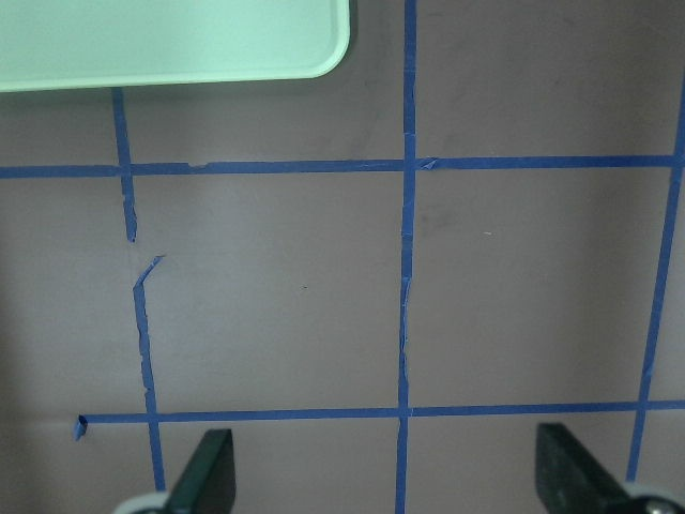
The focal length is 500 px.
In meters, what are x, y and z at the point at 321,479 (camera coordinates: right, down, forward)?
(-0.023, 0.224, 0.504)

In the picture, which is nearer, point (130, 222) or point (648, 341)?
point (130, 222)

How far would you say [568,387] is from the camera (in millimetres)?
487

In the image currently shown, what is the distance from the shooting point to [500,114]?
42.2cm

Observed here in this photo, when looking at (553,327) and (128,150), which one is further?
(553,327)

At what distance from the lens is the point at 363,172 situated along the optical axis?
0.43 meters

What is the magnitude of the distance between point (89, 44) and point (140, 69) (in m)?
0.04

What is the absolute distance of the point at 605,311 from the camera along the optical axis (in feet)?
1.54

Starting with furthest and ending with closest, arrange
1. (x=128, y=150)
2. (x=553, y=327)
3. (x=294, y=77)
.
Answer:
(x=553, y=327) > (x=128, y=150) > (x=294, y=77)

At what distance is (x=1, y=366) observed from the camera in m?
0.46

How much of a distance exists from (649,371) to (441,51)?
0.36 m

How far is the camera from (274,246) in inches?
17.49

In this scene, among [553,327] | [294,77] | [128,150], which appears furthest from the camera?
[553,327]

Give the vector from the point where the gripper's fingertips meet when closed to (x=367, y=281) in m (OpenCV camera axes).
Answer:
(0.010, -0.037, 0.294)

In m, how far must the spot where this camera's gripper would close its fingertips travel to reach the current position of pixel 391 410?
0.34

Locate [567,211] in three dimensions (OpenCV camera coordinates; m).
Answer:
(0.200, -0.042, 0.444)

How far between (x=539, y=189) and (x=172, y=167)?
32.0cm

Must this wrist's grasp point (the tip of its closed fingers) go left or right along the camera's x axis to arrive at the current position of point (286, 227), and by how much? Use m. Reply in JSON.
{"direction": "left", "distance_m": 0.063}

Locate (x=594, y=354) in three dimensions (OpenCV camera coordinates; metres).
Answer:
(0.242, 0.093, 0.479)

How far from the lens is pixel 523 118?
1.389 feet

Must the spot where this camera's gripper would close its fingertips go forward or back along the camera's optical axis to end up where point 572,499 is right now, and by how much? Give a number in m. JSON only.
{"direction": "back", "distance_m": 0.038}

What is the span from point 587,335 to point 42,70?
21.00 inches

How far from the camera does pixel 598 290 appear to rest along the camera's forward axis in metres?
0.46

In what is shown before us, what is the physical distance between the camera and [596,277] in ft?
1.51

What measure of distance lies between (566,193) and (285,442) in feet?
1.16

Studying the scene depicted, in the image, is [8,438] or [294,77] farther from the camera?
[8,438]

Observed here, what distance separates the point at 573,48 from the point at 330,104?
20.6 cm
